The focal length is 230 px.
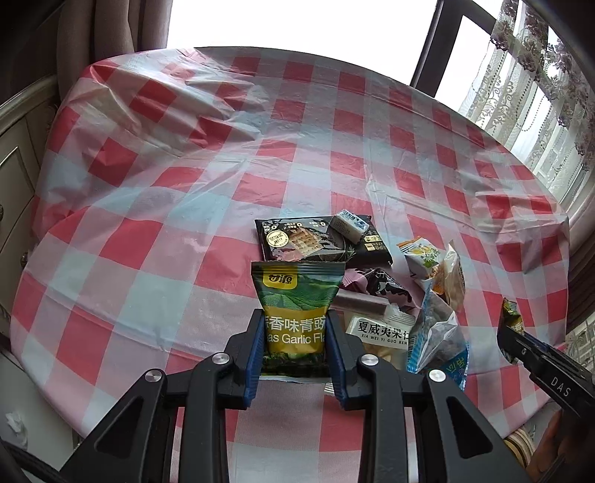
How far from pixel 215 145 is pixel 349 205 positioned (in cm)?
22.0

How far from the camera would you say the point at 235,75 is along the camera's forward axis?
338mm

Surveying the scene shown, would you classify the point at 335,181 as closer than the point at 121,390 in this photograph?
No

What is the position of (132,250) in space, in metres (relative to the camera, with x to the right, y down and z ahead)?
(-0.153, -0.006, 0.179)

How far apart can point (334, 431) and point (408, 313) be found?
0.11 meters

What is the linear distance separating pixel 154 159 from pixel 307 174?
0.721 ft

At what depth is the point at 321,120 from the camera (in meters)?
0.36

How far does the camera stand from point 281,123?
0.35m

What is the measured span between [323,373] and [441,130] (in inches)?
21.03

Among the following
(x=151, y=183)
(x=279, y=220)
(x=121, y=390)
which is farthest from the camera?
(x=151, y=183)

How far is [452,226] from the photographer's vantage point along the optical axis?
0.30m

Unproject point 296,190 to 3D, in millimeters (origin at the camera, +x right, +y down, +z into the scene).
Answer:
(4, -80, 271)

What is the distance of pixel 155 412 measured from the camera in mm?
48

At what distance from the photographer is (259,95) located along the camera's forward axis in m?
0.35

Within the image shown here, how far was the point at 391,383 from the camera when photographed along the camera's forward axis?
6.2cm

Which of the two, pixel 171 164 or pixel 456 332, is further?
pixel 171 164

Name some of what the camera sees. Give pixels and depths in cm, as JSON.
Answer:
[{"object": "green pea packet", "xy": [296, 308], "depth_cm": 11.3}, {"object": "red-checked plastic tablecloth", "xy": [156, 230], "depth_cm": 19.8}]

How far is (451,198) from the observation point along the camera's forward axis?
339 millimetres
